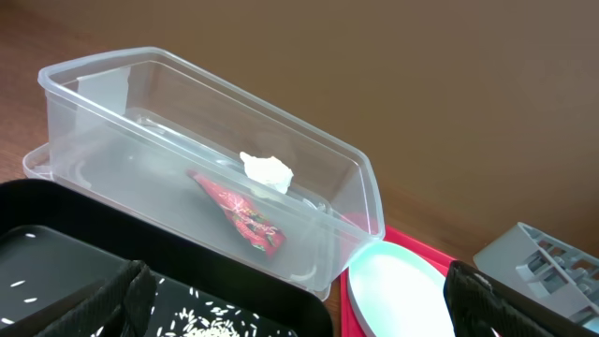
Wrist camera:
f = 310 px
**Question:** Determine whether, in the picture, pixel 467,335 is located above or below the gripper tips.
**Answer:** In the picture, pixel 467,335 is below the gripper tips.

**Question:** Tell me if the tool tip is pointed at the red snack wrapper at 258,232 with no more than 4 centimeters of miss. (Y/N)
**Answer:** N

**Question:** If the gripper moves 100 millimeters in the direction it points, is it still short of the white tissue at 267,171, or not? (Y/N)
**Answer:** Y

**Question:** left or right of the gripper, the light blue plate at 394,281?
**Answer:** From what I can see, right.

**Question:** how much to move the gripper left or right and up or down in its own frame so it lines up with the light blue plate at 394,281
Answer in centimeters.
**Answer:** The gripper should go 11.9 centimeters right and 22.5 centimeters down.

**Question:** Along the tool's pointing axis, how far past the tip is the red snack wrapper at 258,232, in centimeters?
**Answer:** About 15.3 centimeters.

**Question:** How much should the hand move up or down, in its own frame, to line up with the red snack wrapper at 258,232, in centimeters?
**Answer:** You'd move 10.2 centimeters down.

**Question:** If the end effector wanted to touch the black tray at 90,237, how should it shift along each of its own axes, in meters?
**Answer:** The fingertips will meet the black tray at 90,237 after a gripper-frame move of 0.170 meters left, 0.085 meters down and 0.124 meters forward.

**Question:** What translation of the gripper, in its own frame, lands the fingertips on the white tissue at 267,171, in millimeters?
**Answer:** Using the gripper's own axes, the move from the fingertips to the white tissue at 267,171 is 41 millimeters left, 96 millimeters down and 266 millimeters forward.

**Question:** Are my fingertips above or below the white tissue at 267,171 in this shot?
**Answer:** The fingertips appear below the white tissue at 267,171 in the shot.

